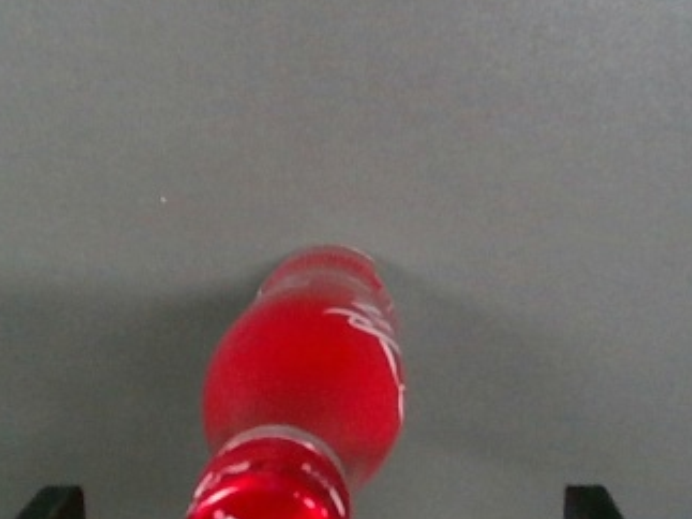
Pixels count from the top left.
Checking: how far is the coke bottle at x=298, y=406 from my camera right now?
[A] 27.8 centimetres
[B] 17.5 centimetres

B

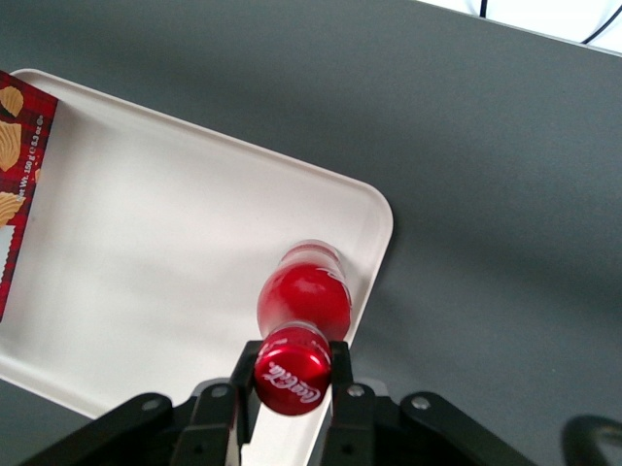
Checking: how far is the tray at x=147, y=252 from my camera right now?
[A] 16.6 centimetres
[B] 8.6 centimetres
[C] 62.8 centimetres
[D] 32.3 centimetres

D

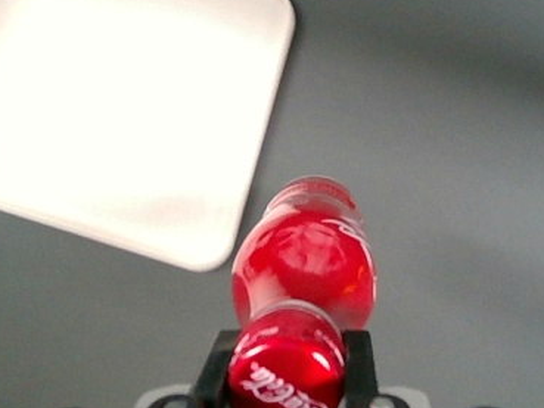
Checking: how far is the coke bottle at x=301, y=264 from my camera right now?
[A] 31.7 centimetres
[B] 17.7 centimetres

B

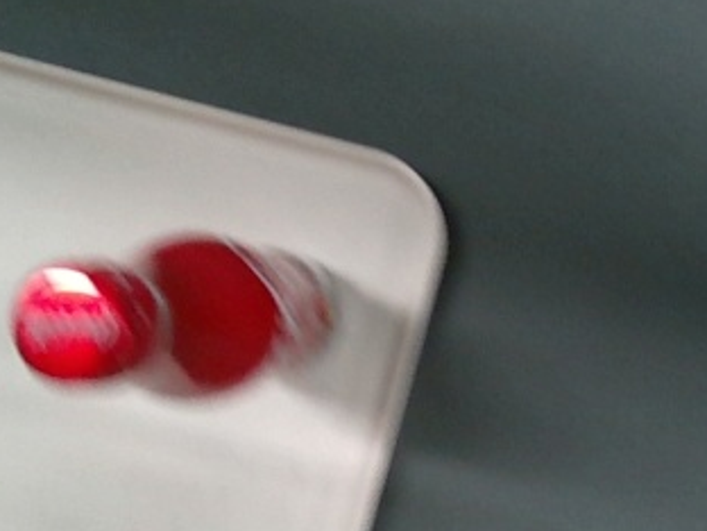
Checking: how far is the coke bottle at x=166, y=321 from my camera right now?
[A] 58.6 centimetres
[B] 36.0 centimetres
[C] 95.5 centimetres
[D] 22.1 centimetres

D

